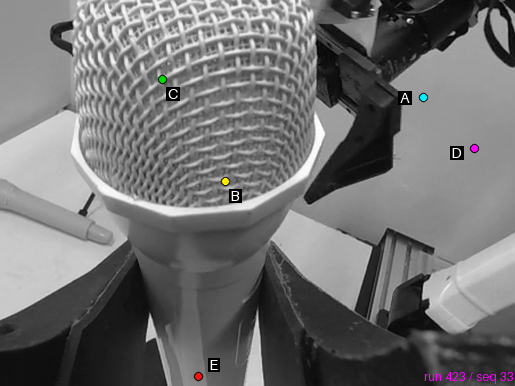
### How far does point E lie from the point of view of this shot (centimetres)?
Point E sits about 13.6 cm away.

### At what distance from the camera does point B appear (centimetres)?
Roughly 7.7 cm.

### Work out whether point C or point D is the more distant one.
Point D is deeper.

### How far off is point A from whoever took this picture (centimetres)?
74.6 cm.

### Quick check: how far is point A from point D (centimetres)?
They're about 12.1 cm apart.

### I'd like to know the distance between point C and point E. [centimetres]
Estimated: 10.1 cm.

